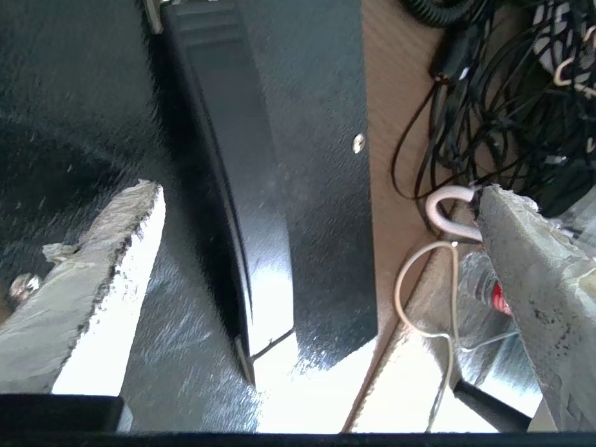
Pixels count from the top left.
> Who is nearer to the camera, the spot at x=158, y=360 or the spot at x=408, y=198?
The spot at x=158, y=360.
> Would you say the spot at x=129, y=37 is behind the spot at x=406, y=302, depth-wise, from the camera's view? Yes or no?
No.
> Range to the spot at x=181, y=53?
12.7 cm.
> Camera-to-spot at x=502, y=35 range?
51.6 cm.
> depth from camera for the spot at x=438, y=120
48.2 cm.
